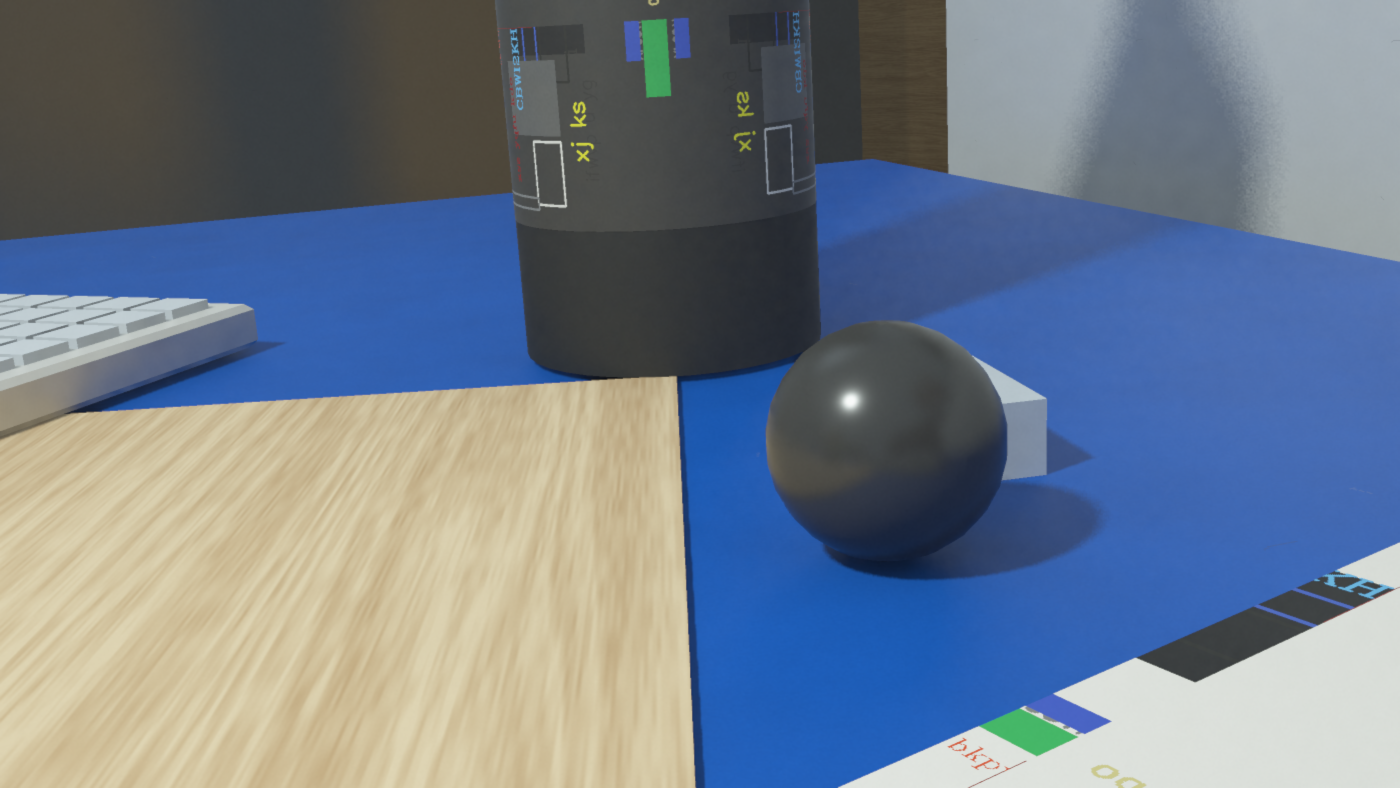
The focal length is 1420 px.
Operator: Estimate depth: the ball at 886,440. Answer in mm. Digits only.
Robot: 233
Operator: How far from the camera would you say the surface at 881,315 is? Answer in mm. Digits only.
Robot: 454
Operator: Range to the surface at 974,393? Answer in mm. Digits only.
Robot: 239
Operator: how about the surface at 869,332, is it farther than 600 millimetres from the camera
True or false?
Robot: False.
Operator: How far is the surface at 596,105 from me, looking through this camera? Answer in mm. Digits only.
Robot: 370
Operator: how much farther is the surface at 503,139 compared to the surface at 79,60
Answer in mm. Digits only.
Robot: 848
